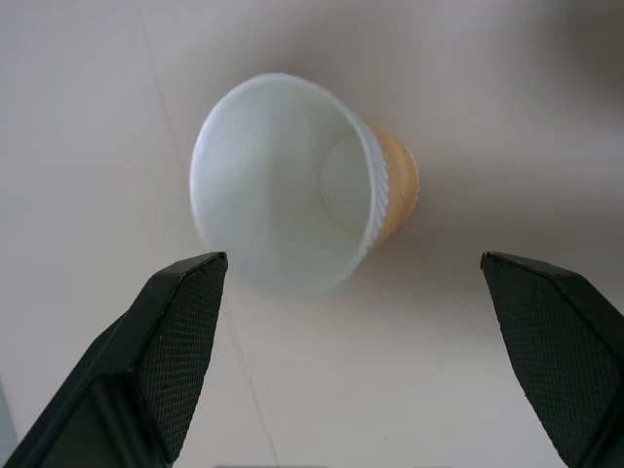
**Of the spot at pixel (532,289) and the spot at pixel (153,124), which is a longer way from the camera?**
The spot at pixel (153,124).

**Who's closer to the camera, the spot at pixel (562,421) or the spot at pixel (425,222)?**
The spot at pixel (562,421).

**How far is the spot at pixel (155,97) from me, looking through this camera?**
About 280 mm.

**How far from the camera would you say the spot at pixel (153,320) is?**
About 64 mm.

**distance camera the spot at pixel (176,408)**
About 70 mm.

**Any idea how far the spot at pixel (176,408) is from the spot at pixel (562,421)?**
About 72 mm.

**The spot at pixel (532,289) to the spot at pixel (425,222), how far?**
About 112 mm.

